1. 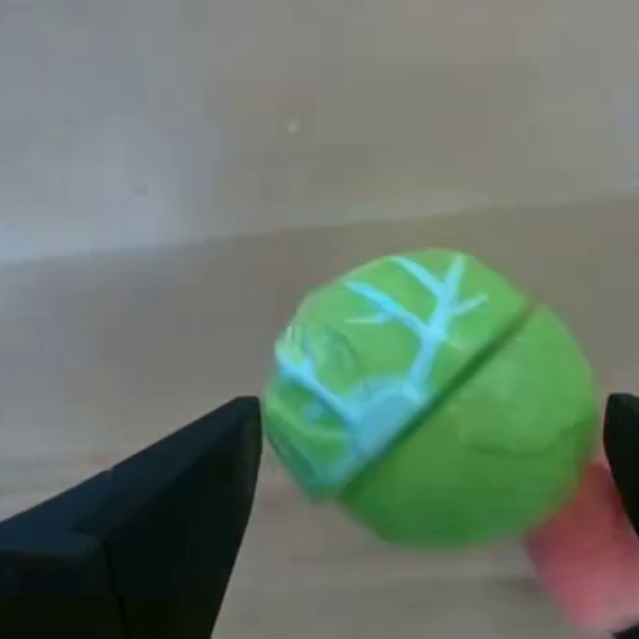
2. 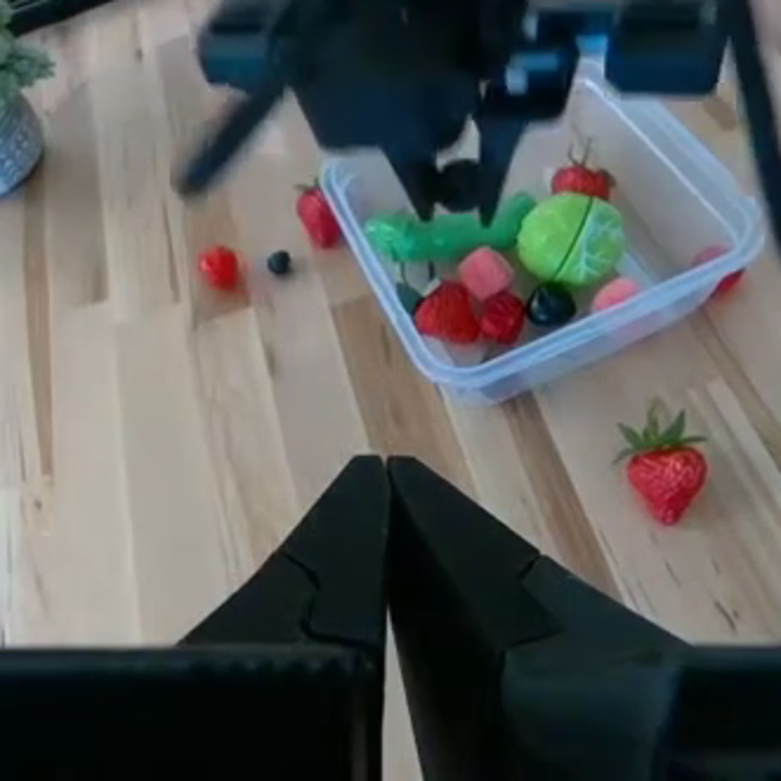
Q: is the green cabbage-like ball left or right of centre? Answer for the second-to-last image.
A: right
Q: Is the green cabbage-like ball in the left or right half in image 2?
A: right
